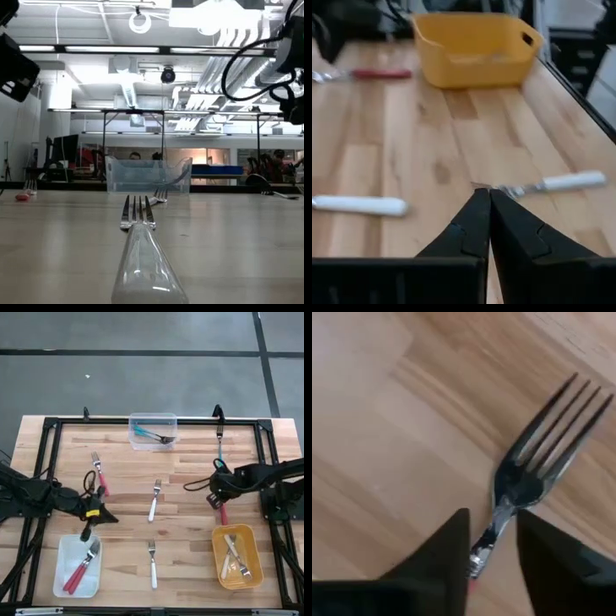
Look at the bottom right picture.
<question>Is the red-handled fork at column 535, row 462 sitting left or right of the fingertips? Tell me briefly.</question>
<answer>Right.</answer>
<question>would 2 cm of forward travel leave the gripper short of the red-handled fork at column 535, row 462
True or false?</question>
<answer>true</answer>
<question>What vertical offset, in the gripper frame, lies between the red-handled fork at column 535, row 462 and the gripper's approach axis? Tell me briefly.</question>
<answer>That's 1.2 cm up, gripper frame.</answer>
